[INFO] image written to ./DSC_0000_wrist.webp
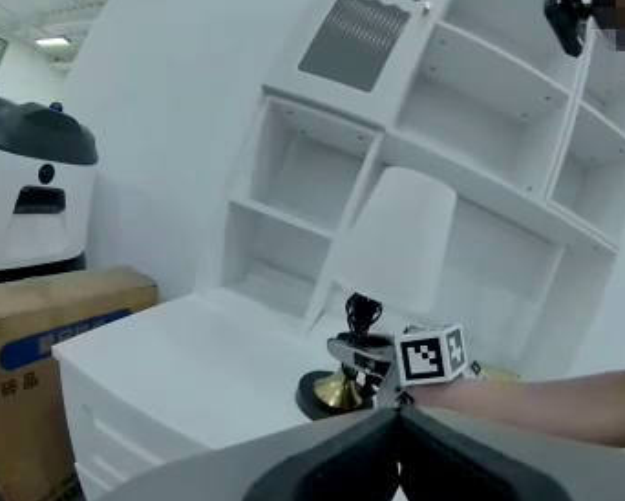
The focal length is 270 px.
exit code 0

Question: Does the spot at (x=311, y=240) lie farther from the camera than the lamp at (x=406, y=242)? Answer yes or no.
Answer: Yes

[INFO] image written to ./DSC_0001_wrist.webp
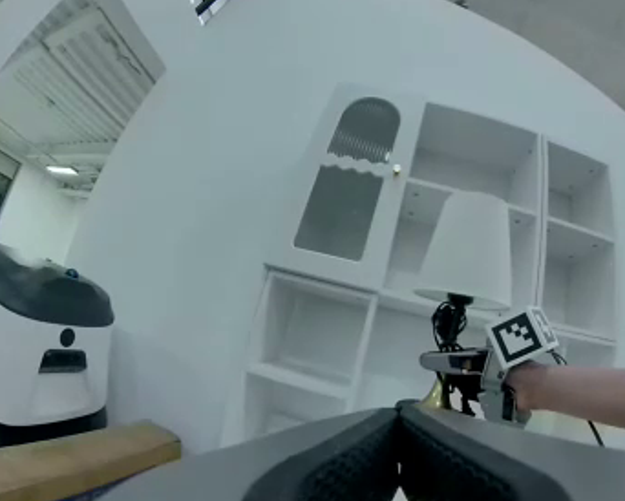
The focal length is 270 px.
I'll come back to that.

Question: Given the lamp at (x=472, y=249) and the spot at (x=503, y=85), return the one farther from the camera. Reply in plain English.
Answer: The spot at (x=503, y=85) is the more distant one.

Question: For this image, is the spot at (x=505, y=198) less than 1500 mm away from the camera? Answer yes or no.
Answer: Yes

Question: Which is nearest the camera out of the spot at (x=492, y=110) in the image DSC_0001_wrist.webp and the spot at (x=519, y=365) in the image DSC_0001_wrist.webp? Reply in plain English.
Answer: The spot at (x=519, y=365) in the image DSC_0001_wrist.webp, I think.

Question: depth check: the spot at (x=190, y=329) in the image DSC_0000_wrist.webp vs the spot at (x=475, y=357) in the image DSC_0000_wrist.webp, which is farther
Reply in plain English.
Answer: It would be the spot at (x=475, y=357) in the image DSC_0000_wrist.webp.

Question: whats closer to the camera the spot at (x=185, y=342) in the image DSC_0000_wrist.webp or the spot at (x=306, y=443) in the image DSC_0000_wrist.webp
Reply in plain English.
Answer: Pretty sure it's the spot at (x=306, y=443) in the image DSC_0000_wrist.webp.

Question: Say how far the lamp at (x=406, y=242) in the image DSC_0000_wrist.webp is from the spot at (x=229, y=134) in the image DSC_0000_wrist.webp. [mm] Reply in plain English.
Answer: I get 808 mm.

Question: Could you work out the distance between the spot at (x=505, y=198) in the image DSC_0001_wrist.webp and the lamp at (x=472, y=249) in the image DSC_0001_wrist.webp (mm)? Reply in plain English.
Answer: 776 mm

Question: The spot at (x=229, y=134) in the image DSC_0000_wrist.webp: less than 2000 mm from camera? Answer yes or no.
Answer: Yes

